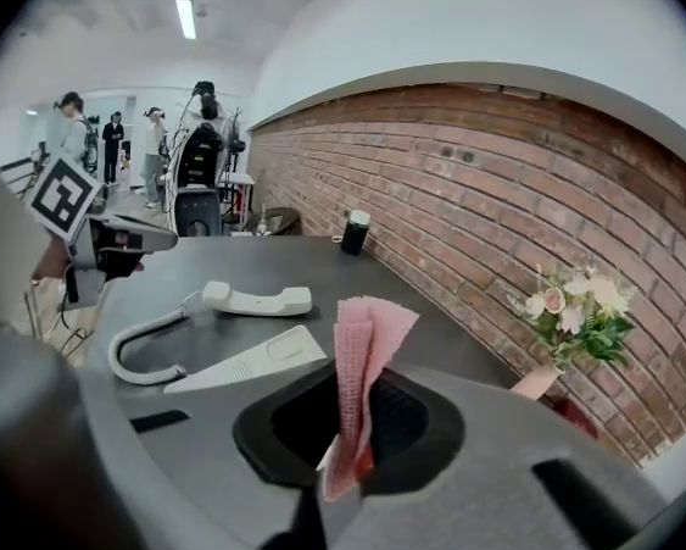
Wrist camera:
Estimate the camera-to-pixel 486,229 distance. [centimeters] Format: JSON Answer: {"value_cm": 40}
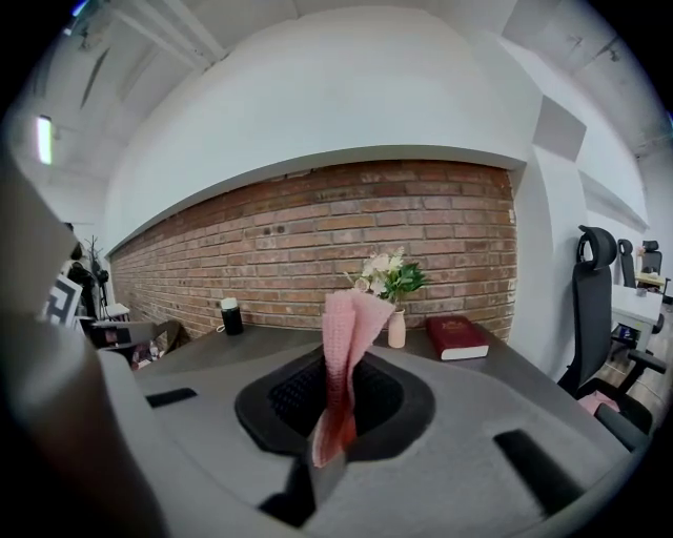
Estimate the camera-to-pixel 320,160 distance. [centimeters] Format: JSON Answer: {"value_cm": 51}
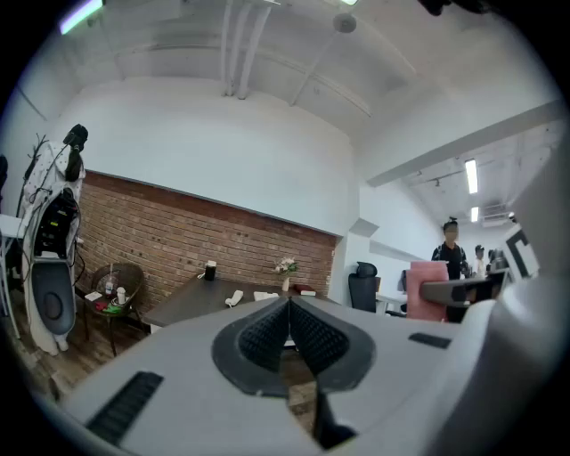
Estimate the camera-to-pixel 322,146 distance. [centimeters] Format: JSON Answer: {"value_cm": 157}
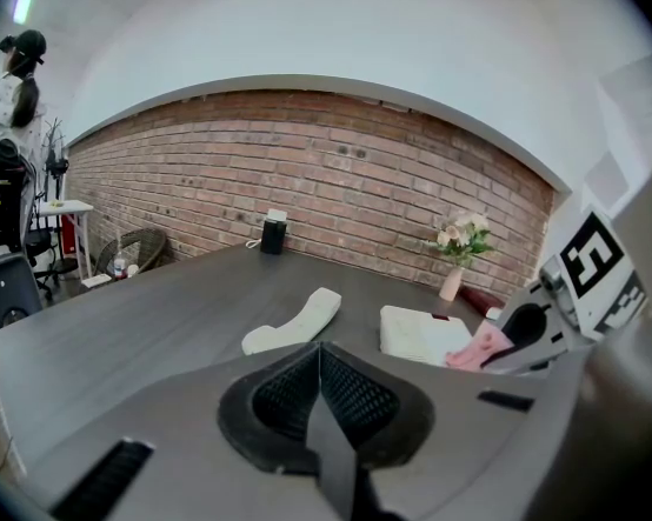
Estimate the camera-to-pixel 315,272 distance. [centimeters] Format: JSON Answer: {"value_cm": 56}
